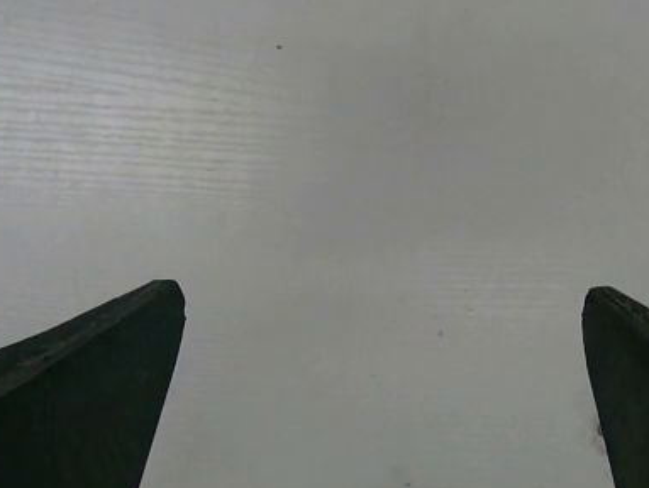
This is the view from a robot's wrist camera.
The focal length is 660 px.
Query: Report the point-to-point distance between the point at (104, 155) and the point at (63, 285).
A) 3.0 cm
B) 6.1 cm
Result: B)
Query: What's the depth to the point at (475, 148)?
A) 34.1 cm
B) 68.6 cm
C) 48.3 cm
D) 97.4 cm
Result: A)
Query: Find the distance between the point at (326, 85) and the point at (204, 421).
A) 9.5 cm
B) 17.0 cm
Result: B)
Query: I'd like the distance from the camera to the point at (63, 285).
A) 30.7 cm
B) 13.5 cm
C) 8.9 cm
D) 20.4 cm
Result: A)
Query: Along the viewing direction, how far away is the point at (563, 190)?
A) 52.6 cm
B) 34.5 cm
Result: B)
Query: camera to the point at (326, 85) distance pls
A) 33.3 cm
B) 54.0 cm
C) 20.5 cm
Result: A)
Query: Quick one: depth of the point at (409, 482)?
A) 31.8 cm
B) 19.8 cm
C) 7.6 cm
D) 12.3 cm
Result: A)
